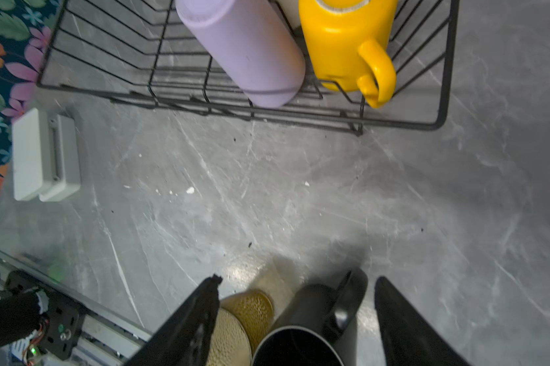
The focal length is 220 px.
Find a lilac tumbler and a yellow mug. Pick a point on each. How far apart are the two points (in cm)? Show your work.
Lilac tumbler: pixel (227, 13), depth ≈ 15.9 cm
Yellow mug: pixel (348, 2), depth ≈ 16.4 cm
Gap across the image ≈ 8.9 cm
Depth gap = 16.4 - 15.9 = 0.5 cm
Total distance = √(gap across the image² + depth gap²) = √(8.9² + 0.5²) = 8.9 cm
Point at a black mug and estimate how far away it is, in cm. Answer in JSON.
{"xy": [293, 348], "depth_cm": 24.1}
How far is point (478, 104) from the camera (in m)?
0.239
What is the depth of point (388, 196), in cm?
25.0
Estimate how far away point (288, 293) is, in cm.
26.5
